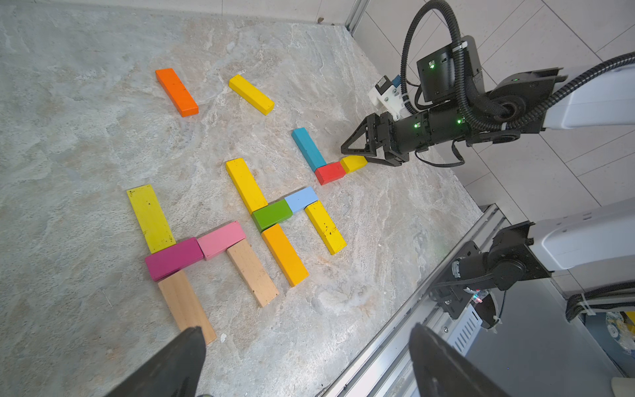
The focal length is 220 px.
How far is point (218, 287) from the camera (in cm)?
28.8
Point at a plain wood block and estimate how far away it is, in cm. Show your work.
Pixel: (243, 257)
Endpoints: (235, 244), (271, 301)
Size in the image = √((271 − 235)² + (301 − 244)²) = 67 px
Actual size ≈ 8.8 cm
Distance = focal length × actual size ÷ size in the image = 220 × 8.8 ÷ 67 = 28.9 cm
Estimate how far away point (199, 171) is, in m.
0.336
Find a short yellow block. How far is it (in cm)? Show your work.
Pixel: (329, 233)
Endpoints: (311, 204), (340, 250)
Size in the image = √((340 − 311)² + (250 − 204)²) = 54 px
Actual size ≈ 8.9 cm
Distance = focal length × actual size ÷ size in the image = 220 × 8.9 ÷ 54 = 36.3 cm
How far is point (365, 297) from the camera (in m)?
0.368
